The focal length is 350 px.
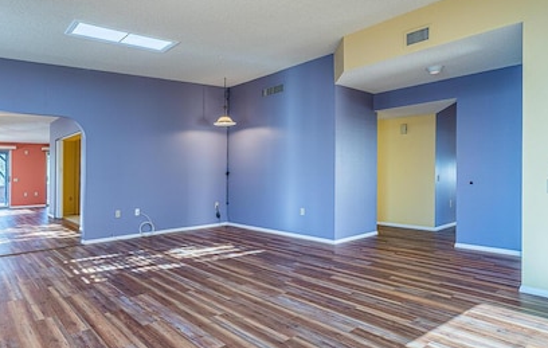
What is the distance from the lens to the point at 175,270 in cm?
438

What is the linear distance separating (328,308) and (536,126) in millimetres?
2681

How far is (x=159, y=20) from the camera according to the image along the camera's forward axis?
4284 mm

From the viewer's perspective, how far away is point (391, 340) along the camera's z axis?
2.69 metres

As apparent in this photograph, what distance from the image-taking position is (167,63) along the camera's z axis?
19.5 feet

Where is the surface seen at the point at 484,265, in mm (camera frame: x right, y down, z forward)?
(2686, 1191, 4922)

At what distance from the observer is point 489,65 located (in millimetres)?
5303

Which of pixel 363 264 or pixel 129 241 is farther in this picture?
pixel 129 241

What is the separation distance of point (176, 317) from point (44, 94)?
4623 mm

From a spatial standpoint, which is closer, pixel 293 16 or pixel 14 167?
pixel 293 16

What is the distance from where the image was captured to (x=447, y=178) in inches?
322

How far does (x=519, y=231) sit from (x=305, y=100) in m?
3.78

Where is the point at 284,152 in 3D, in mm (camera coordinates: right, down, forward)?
(152, -407, 6850)

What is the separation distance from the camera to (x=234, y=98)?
788cm

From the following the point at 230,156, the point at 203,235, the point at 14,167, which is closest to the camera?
the point at 203,235

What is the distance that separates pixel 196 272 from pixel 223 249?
1.29 meters

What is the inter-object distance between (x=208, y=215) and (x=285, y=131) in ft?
8.38

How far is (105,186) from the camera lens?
19.9 feet

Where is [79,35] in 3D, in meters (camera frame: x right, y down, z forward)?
(-2.64, -1.87, 4.53)

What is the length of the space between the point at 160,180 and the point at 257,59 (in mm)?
2979

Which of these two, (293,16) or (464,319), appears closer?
(464,319)

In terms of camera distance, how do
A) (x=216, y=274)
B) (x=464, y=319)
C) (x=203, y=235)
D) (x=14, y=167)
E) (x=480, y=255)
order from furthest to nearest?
(x=14, y=167) → (x=203, y=235) → (x=480, y=255) → (x=216, y=274) → (x=464, y=319)

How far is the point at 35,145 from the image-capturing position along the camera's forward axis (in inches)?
539
